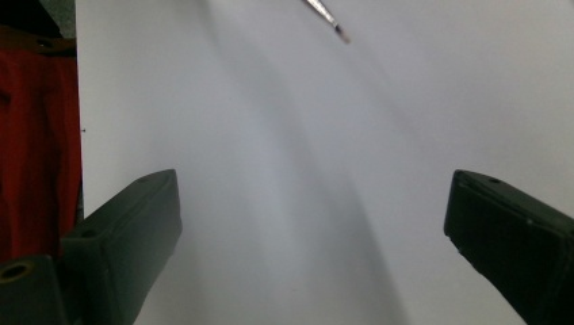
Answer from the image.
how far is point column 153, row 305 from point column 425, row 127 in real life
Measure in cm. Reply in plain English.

~17.5 cm

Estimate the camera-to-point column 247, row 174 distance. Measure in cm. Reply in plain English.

About 16.5 cm.

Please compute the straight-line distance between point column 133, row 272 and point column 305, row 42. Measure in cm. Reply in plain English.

Straight line: 16.7 cm.

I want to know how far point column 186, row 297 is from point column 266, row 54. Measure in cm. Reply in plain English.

I'd say 14.7 cm.

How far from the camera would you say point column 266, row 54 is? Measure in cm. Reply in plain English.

Looks like 18.8 cm.

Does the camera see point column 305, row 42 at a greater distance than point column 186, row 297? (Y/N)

Y

